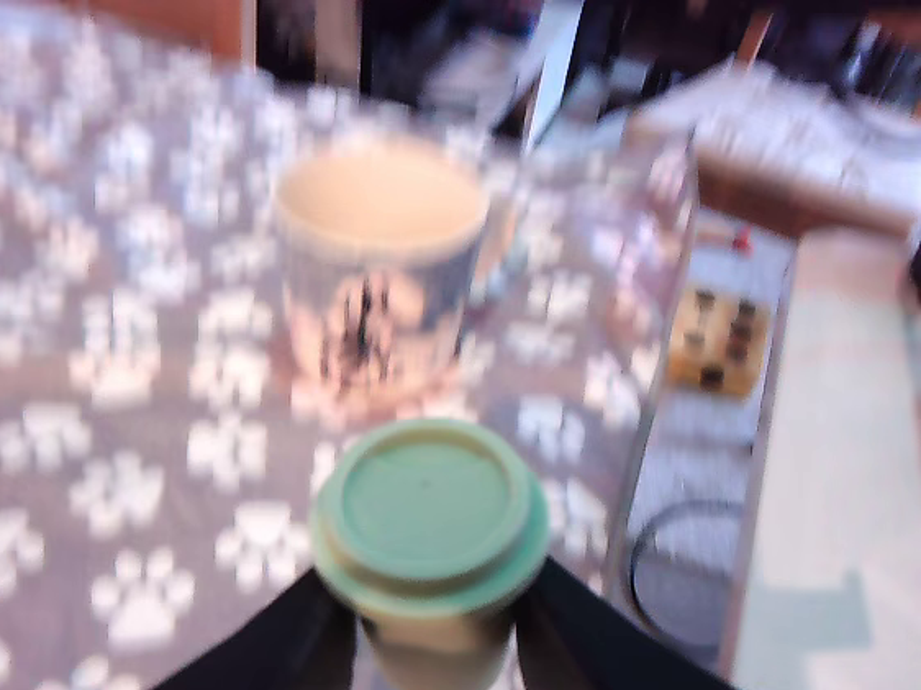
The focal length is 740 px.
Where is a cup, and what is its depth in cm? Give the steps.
Pixel: (431, 531)
Opposite edges: (369, 436), (506, 646)
Size in the image = √((506 − 369)² + (646 − 436)²) = 251 px
True size ≈ 3.7 cm
Depth = focal length × true size ÷ size in the image = 740 × 3.7 ÷ 251 = 10.9 cm
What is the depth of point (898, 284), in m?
0.396
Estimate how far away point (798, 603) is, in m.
0.255
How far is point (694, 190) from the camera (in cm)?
45.1
